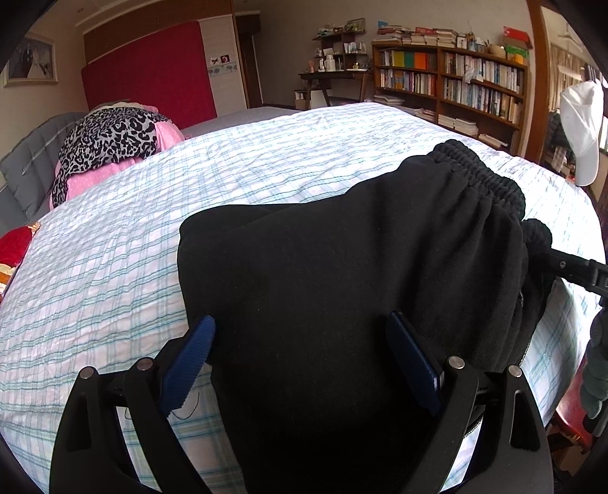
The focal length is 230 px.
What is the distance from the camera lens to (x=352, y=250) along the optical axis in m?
0.130

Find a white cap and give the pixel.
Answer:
[581, 129]

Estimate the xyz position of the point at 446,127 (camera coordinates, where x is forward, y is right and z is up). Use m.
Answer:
(1.597, 1.318, 1.106)

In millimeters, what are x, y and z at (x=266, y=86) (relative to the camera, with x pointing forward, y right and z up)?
(4215, -760, 3612)

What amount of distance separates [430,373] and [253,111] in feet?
8.602

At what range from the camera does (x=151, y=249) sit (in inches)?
10.15

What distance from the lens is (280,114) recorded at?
68.03 inches

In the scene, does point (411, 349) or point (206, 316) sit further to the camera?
point (206, 316)

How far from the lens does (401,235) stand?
13.3 centimetres

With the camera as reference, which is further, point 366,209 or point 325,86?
point 325,86

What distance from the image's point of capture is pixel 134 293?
200 mm

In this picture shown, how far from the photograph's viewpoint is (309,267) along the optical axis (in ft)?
0.408

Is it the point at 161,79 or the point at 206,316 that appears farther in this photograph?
the point at 161,79

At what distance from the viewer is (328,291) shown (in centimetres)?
11.6

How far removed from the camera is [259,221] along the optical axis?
15.6cm

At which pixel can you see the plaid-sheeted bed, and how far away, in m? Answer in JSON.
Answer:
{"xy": [266, 152], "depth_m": 0.464}

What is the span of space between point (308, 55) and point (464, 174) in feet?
12.919

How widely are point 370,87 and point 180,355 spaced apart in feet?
9.300

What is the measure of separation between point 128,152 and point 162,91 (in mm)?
2580
